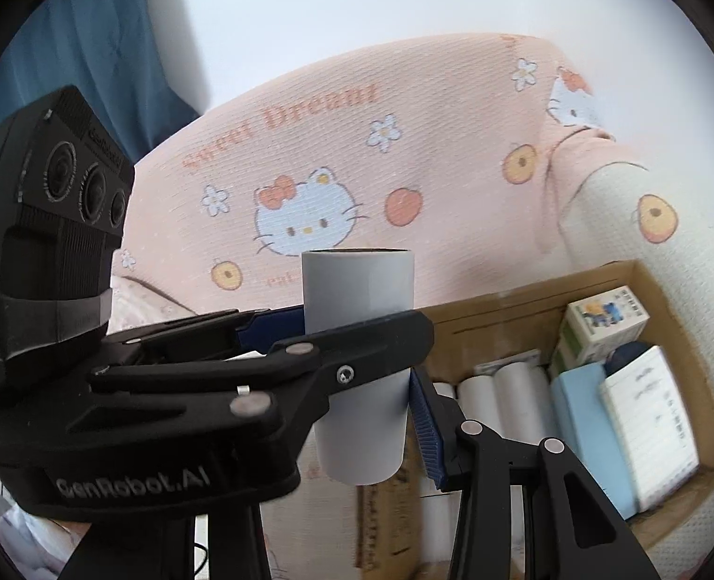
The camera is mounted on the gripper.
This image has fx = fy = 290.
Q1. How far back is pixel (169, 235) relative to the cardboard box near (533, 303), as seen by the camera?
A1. approximately 24.3 cm

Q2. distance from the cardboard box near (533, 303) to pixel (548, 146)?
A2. approximately 25.0 cm

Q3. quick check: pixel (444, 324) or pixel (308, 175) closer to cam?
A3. pixel (444, 324)

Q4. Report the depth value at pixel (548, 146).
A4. approximately 30.4 cm

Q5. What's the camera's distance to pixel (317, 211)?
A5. approximately 45.2 cm

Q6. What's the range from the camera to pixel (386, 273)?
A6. approximately 9.5 cm

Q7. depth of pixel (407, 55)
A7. approximately 31.5 cm

